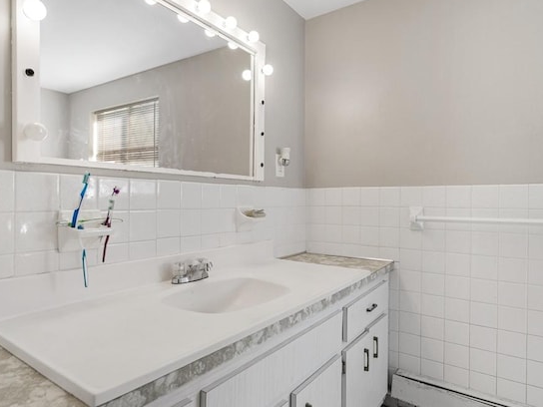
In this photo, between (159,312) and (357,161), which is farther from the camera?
(357,161)

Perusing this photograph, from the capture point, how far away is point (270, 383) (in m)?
0.95

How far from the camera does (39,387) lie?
0.60 m

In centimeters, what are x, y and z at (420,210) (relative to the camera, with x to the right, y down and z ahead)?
(81, 4, 184)

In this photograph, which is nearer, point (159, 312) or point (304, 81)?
point (159, 312)

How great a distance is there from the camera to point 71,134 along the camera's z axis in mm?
1097

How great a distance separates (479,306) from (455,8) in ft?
5.08

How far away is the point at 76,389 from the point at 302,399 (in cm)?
76

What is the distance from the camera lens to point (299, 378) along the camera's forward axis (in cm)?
110

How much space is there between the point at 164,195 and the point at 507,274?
5.37 feet

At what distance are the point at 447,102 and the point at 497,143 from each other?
328mm

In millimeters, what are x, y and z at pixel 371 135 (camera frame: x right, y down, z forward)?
(601, -409, 2028)

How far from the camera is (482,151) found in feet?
5.53

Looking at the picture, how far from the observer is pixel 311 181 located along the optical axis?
2.26 m

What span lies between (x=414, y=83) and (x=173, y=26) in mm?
1300

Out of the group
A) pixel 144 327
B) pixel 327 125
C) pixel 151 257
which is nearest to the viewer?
pixel 144 327

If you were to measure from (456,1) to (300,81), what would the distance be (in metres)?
0.95

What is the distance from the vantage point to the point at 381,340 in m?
1.77

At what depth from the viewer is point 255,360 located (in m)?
0.90

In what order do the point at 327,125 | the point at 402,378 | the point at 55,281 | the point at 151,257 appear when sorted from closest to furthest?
the point at 55,281
the point at 151,257
the point at 402,378
the point at 327,125

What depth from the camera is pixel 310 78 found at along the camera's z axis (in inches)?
89.7

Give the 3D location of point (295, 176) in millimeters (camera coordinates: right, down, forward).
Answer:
(159, -178, 2195)

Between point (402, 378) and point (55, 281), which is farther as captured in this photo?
point (402, 378)
